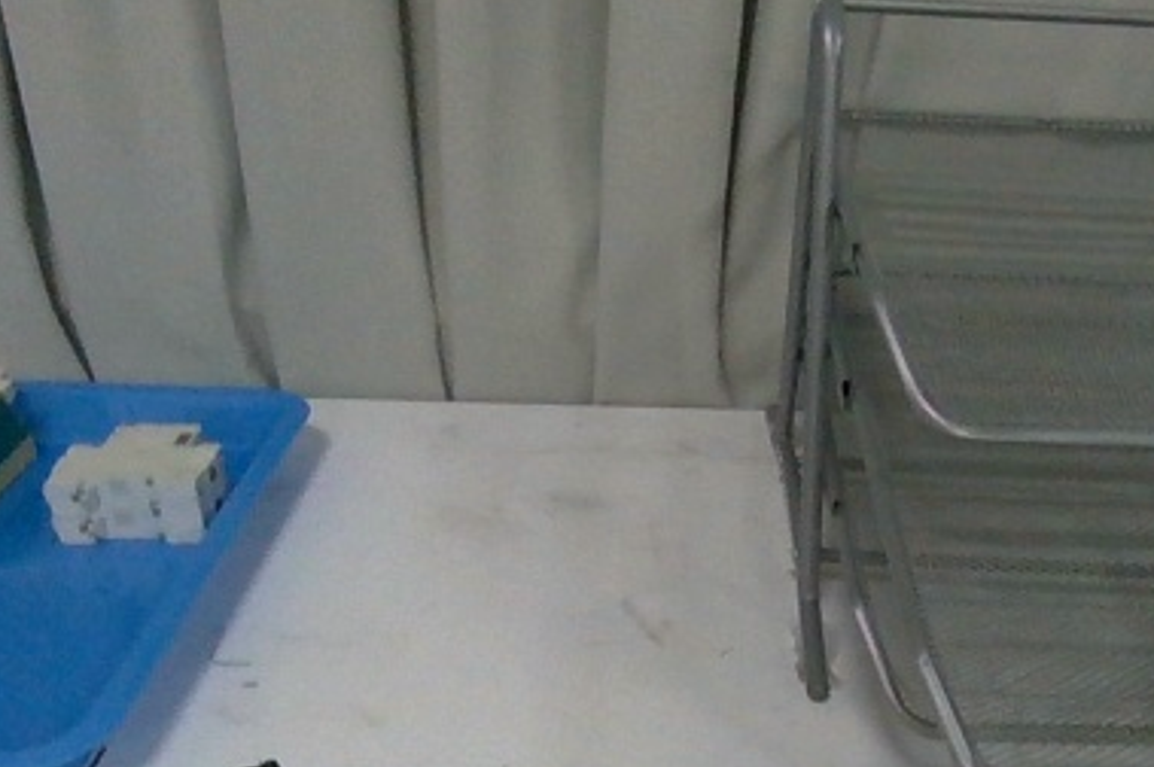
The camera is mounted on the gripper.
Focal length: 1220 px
If this photo were printed and then turned round through a half circle, which side would the white block at (x=138, y=485) be on, left or right?
right
Would the right arm have the shorter reach to the white block at (x=138, y=485), if arms stood at the photo's left and right edges?
no
